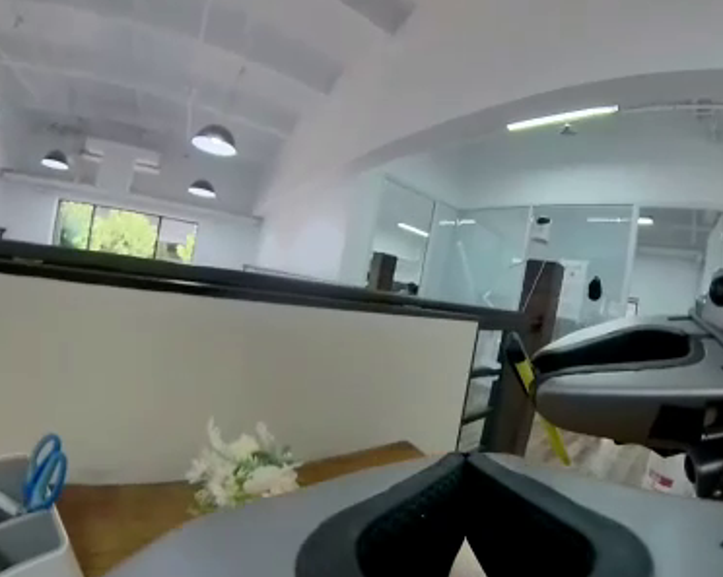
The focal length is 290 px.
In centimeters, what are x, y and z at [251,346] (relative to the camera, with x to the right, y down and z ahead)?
(-16.9, 8.6, 45.8)

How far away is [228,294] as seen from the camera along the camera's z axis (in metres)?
0.45

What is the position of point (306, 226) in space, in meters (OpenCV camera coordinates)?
(-0.785, -0.860, 4.248)

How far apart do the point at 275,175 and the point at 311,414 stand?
5.66 meters

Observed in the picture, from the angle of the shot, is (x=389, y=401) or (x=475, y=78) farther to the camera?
(x=475, y=78)

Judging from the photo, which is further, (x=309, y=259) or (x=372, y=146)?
(x=309, y=259)

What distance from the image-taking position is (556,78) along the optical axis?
1.12 m

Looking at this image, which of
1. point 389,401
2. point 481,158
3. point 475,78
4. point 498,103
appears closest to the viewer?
point 389,401

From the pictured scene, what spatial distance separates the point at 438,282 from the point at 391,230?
1.01 m

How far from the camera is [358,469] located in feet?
1.50

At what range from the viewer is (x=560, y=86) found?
3.598 feet

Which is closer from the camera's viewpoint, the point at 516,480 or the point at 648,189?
the point at 516,480

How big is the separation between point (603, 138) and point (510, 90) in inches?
80.13

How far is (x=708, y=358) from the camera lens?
6.8cm

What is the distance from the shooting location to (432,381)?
662mm

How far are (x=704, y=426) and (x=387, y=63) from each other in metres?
3.46

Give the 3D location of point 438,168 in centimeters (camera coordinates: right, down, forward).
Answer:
(96.7, -166.9, 378.9)

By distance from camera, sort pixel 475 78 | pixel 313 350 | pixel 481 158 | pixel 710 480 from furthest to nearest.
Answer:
pixel 481 158 → pixel 475 78 → pixel 313 350 → pixel 710 480

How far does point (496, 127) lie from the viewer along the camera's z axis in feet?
5.51

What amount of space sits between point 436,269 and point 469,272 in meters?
0.48

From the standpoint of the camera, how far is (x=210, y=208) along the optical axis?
5945mm

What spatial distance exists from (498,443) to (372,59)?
3.82m

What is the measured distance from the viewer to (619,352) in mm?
121
